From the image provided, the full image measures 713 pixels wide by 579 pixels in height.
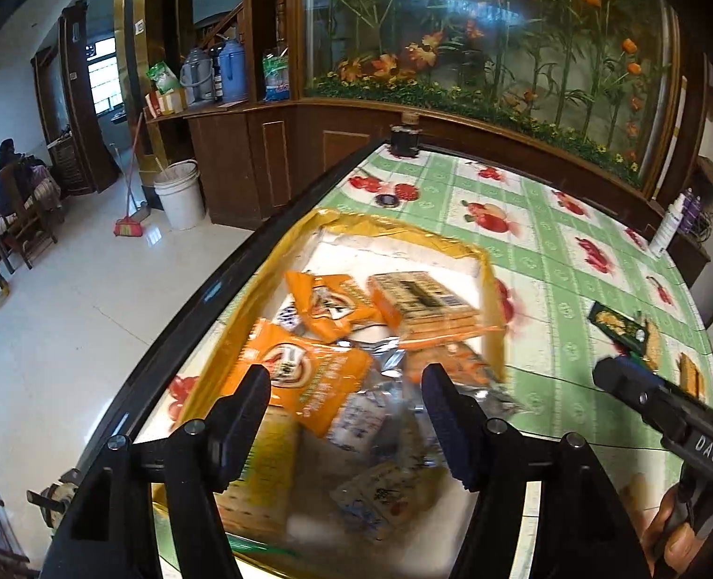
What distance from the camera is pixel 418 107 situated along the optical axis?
105.0 centimetres

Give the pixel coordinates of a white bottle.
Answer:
[667, 227]

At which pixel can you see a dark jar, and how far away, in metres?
(405,140), 0.519 metres

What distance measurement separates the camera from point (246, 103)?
115.0cm

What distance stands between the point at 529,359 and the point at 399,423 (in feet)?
0.503

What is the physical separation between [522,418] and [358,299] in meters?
0.168

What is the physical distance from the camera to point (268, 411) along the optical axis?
6.35 inches

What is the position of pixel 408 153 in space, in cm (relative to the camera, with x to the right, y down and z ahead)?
(10.6, -27.5, 53.5)

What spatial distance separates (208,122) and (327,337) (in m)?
1.495

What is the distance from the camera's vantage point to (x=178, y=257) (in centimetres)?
143.0

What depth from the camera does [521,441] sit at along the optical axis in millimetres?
63

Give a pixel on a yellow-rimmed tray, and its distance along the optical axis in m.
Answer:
(397, 230), 0.288 m

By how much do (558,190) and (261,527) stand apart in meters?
0.735

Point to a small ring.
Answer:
(387, 200)

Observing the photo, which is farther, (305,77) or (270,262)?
(305,77)

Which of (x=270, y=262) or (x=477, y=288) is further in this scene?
(x=477, y=288)

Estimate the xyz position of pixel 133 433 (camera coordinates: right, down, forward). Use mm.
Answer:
(-165, 107, 148)

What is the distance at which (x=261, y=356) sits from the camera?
7.59 inches

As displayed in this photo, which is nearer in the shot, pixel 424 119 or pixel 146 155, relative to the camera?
pixel 424 119

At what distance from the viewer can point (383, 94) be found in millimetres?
1059

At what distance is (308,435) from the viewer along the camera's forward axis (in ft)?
0.500
